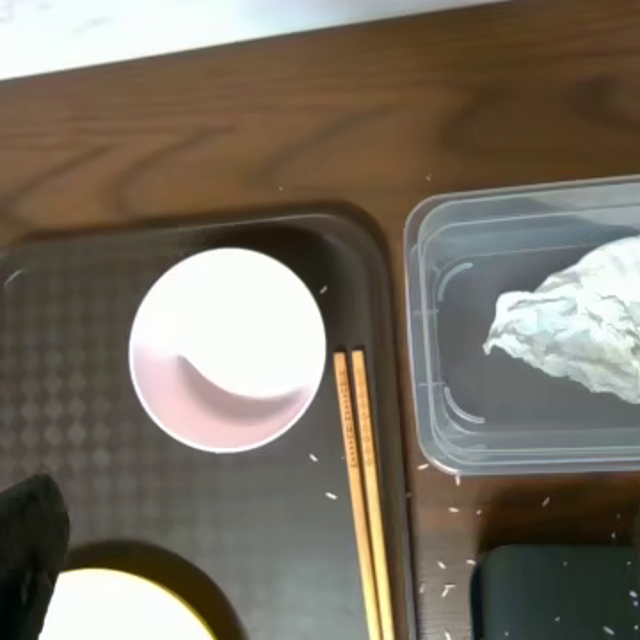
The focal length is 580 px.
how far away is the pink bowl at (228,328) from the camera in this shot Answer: 37.8 centimeters
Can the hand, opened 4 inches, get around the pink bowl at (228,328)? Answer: no
